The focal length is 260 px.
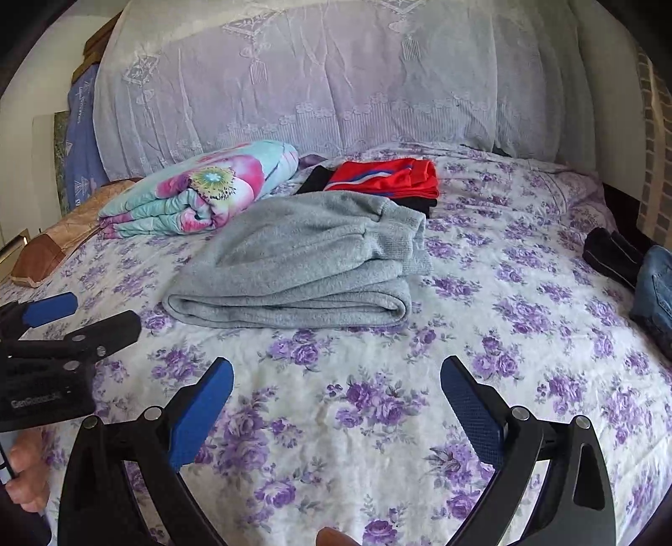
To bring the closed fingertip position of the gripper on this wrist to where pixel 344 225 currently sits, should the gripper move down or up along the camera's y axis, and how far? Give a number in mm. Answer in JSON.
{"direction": "up", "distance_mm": 91}

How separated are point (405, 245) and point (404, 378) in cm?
11.4

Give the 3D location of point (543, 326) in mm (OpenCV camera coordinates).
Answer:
(210, 41, 199)

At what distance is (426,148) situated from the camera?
0.574 meters

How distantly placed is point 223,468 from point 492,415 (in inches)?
5.70

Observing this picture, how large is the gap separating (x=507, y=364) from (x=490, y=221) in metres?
0.373

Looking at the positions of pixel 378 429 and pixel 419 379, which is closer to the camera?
pixel 378 429

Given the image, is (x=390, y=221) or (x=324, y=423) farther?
(x=390, y=221)

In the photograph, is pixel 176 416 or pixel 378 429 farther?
pixel 378 429

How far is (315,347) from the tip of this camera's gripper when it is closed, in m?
0.076

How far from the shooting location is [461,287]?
0.261m

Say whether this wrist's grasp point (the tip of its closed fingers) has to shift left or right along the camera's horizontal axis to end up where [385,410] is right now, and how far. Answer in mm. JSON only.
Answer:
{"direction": "right", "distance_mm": 29}

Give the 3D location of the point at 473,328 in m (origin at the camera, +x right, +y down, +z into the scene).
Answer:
(0.120, 0.037, 0.205)

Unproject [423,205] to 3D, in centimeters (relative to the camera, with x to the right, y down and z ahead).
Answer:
(16.5, -15.5, 45.7)

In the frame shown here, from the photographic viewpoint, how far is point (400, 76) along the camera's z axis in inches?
20.07

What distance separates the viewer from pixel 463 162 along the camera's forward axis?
0.543 m

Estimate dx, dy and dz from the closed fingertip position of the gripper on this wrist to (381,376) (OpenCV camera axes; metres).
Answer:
(0.030, 0.027, 0.044)

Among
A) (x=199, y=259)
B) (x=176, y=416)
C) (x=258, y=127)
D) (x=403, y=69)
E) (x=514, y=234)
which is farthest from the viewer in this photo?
(x=258, y=127)

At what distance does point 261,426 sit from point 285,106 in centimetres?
78.1

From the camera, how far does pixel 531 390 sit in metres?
0.141

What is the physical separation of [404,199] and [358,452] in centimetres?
44.0

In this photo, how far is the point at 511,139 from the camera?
52.4 centimetres

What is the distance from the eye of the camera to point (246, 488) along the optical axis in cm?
10.0

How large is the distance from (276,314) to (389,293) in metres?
0.096

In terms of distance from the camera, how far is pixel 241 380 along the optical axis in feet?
0.577

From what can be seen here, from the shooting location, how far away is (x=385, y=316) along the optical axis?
218 millimetres

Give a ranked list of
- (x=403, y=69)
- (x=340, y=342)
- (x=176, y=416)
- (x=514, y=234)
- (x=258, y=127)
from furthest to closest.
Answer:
1. (x=258, y=127)
2. (x=403, y=69)
3. (x=514, y=234)
4. (x=340, y=342)
5. (x=176, y=416)
